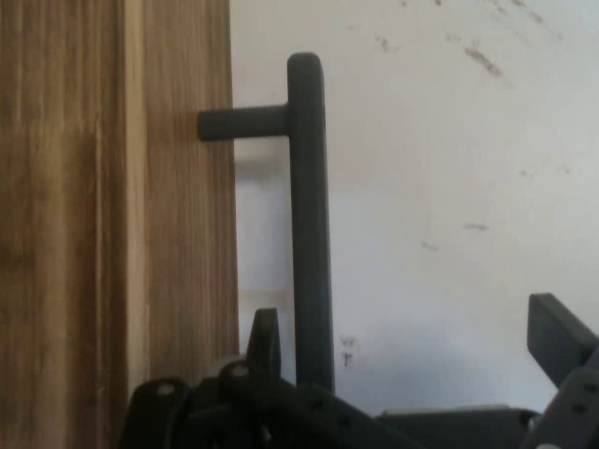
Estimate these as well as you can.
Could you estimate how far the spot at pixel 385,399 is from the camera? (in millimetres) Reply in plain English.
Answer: The spot at pixel 385,399 sits 290 millimeters from the camera.
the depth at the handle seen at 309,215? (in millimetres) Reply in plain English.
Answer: From where the picture was taken, the handle seen at 309,215 is about 237 millimeters away.
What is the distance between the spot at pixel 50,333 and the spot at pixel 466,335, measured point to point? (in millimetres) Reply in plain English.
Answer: In the real scene, the spot at pixel 50,333 and the spot at pixel 466,335 are separated by 196 millimeters, point to point.
